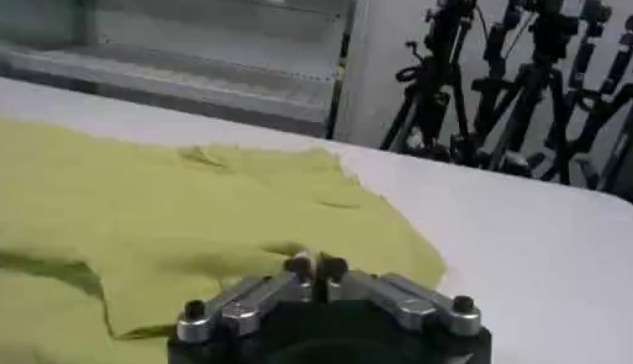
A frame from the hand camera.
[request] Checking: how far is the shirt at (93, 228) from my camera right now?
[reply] 287 mm
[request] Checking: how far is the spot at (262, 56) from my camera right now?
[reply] 1358 mm
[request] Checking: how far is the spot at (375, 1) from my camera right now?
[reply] 1391 mm
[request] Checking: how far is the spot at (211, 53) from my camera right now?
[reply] 1378 mm
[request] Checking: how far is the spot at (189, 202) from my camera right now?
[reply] 348 mm
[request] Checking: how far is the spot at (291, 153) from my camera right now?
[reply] 495 mm
